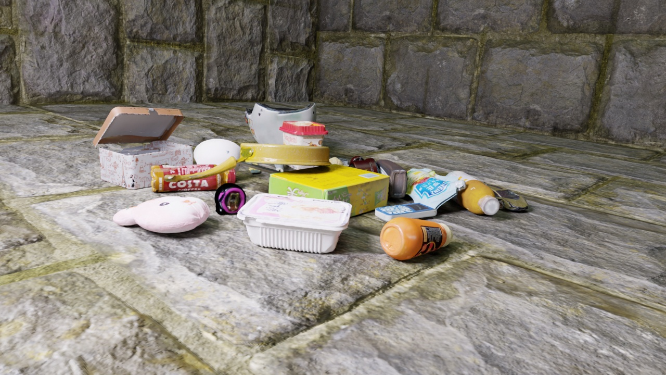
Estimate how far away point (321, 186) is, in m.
0.95
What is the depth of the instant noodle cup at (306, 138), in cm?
134.8
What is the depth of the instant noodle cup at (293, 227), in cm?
78.5
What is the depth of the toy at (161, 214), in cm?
80.6
